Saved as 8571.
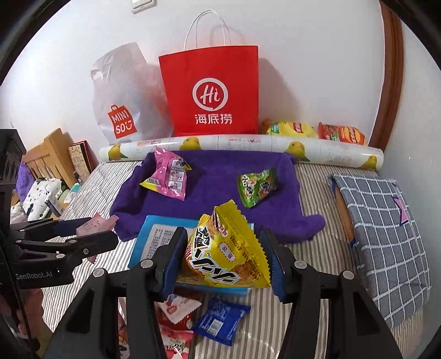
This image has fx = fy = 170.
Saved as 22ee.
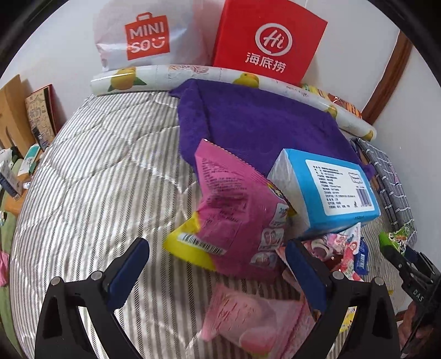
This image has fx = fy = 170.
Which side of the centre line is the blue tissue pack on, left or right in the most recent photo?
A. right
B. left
A
